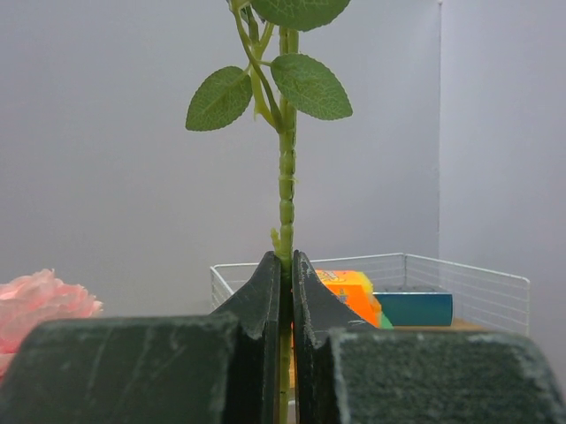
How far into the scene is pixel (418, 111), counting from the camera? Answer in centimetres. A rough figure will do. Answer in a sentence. Pixel (418, 111) sits 58 cm from the camera.
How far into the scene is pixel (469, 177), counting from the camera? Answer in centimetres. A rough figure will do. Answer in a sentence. Pixel (469, 177) sits 54 cm from the camera.
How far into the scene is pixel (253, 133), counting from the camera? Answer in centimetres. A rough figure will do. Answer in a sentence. Pixel (253, 133) sits 50 cm from the camera.
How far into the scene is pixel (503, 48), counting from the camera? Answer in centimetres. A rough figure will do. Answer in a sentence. Pixel (503, 48) sits 48 cm from the camera.
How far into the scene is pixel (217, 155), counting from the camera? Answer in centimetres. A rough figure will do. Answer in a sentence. Pixel (217, 155) sits 48 cm from the camera.
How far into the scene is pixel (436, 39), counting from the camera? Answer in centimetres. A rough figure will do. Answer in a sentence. Pixel (436, 39) sits 59 cm from the camera.
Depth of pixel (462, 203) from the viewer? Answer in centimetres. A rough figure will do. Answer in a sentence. Pixel (462, 203) sits 55 cm from the camera.
